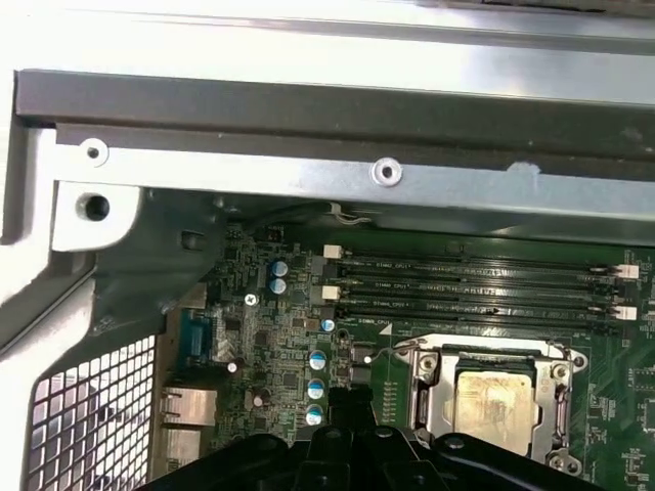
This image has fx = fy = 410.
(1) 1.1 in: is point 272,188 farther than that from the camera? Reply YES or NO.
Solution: YES.
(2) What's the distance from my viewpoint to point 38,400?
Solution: Approx. 0.108 m.
